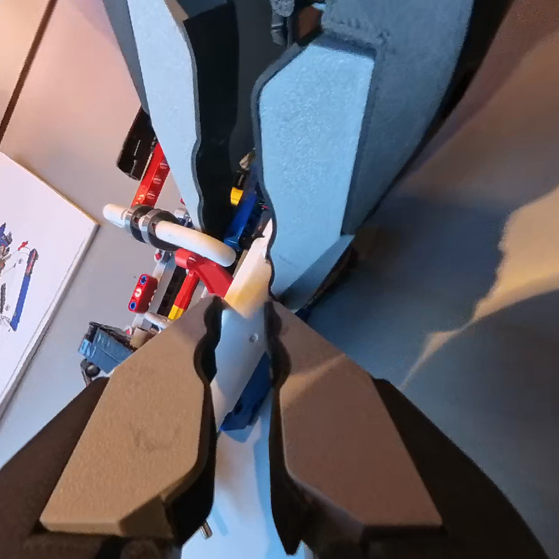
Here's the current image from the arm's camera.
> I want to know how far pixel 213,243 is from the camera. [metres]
Its depth is about 0.150 m.
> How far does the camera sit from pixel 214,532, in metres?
Around 0.172 m.
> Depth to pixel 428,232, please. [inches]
It's 6.9 in away.
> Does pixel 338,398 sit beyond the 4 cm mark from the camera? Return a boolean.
True
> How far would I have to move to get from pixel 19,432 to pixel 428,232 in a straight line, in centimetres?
About 30.7 cm.
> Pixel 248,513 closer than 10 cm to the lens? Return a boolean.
False
